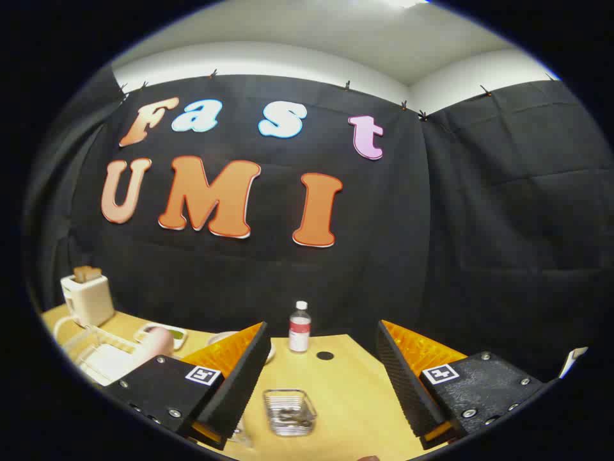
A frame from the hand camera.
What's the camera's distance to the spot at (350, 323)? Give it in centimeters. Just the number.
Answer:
73.7
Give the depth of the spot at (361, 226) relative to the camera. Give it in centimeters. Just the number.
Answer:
77.6
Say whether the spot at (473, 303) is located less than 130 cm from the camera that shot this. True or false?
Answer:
true
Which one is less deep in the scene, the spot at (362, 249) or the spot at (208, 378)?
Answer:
spot at (208, 378)
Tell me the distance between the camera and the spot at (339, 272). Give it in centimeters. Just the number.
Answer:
74.3
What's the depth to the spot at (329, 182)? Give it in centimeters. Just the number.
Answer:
76.4
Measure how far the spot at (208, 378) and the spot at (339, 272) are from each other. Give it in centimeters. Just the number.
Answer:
71.2
